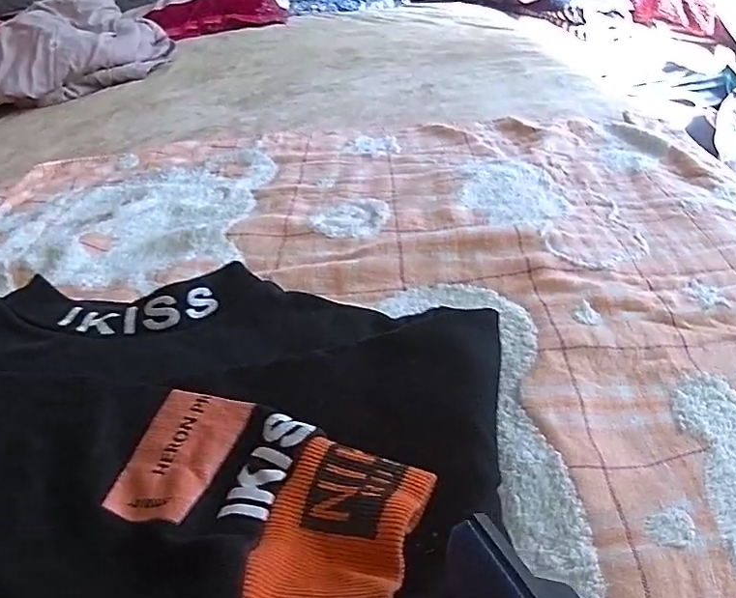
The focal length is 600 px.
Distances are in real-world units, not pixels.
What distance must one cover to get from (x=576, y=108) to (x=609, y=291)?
42.6 cm

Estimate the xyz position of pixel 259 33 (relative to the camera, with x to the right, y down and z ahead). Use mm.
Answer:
(-234, -666, 1362)

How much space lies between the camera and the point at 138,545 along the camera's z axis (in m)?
0.186

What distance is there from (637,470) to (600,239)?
20.7 cm

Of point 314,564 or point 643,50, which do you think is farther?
point 643,50

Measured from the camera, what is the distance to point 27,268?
38.8 cm

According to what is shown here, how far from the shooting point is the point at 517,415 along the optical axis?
0.261 meters

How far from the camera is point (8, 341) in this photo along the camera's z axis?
0.296 metres

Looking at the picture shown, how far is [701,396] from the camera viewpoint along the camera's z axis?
0.867ft

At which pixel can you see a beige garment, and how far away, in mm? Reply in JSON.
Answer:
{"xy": [60, 50], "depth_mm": 965}

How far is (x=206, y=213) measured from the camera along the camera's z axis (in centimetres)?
46.2

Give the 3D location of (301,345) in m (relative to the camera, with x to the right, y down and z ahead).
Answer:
(-0.033, 0.023, 0.296)

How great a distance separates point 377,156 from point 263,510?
1.341 feet

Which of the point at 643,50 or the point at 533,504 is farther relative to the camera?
the point at 643,50

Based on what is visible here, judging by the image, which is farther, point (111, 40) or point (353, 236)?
point (111, 40)

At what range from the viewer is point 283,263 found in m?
0.388

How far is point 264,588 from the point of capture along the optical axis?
0.171m

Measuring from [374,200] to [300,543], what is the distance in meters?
0.319
